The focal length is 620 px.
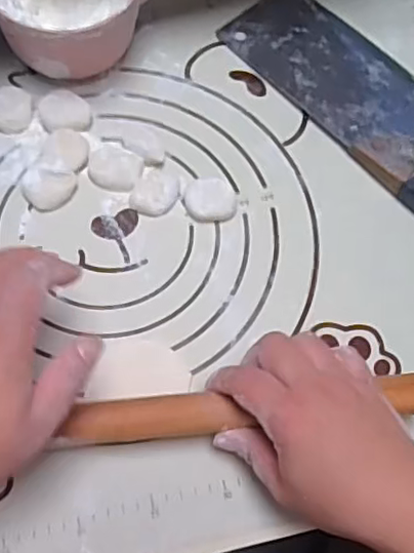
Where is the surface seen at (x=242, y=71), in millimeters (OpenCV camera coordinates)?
(27, -162, 519)

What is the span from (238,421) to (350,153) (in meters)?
0.233

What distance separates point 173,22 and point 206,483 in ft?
1.223

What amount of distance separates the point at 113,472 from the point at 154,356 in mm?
82

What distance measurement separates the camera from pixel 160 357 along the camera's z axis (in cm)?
41.8

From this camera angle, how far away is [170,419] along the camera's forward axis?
373 mm

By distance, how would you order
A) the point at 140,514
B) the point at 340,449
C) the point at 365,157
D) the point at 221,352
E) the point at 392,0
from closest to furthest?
the point at 340,449 → the point at 140,514 → the point at 221,352 → the point at 365,157 → the point at 392,0

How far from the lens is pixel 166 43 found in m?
0.525

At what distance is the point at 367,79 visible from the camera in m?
0.521

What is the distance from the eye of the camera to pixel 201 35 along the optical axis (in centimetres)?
53.0

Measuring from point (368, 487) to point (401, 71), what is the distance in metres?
0.354

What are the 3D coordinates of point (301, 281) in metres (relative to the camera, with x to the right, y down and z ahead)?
(0.067, 0.005, 0.451)

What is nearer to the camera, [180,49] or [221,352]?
[221,352]

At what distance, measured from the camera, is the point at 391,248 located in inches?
18.28

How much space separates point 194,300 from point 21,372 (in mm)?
164

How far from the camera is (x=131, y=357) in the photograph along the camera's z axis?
1.361ft

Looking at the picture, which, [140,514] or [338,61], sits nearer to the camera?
[140,514]

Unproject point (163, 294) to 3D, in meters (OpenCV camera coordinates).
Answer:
(-0.031, 0.014, 0.438)

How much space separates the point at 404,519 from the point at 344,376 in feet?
0.279

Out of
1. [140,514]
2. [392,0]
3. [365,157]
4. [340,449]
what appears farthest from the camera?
[392,0]

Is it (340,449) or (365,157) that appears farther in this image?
(365,157)

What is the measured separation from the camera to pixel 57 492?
14.97 inches

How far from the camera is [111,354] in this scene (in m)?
0.413
